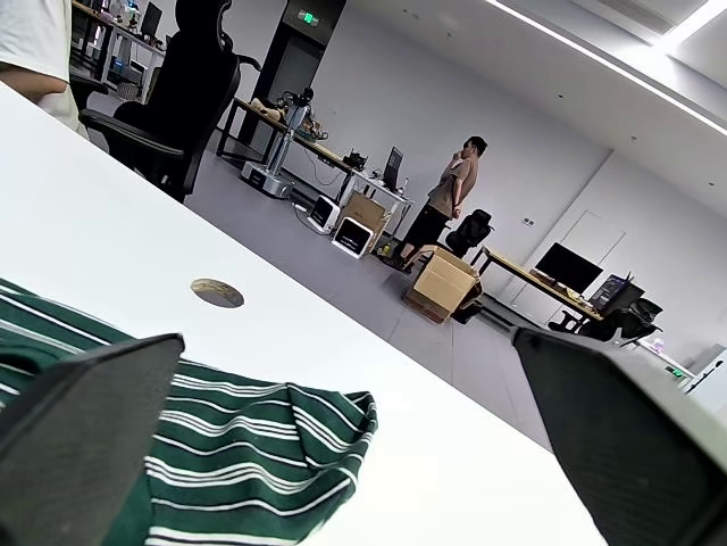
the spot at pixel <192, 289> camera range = 37.5 centimeters
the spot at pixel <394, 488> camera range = 27.5 centimeters
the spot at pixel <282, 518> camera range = 20.6 centimeters
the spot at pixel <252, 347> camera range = 33.9 centimeters
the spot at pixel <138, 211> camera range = 46.5 centimeters
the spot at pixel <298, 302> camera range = 46.4 centimeters
